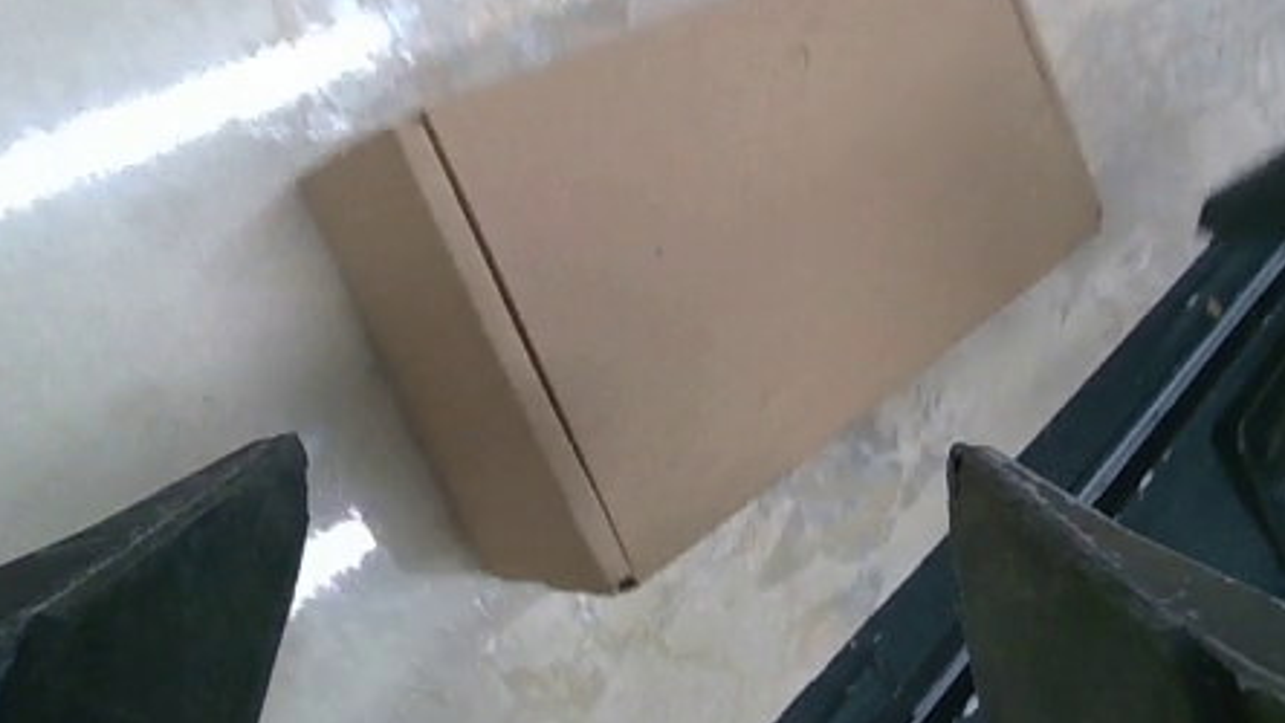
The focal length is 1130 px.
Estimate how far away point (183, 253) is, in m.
0.21
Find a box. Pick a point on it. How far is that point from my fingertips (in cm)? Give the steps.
Where the fingertips would meet: pixel (621, 464), depth ≈ 14.8 cm
Box: pixel (643, 267), depth ≈ 20.9 cm
Ahead = object depth - fingertip depth = 20.9 - 14.8 = 6.1 cm
Right of the fingertips ≈ 0.1 cm
Down from the fingertips ≈ -2.6 cm
Total distance = √(ahead² + right² + down²) = √(6.1² + 0.1² + (-2.6)²) = 6.6 cm
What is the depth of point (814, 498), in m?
0.30
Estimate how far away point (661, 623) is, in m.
0.26
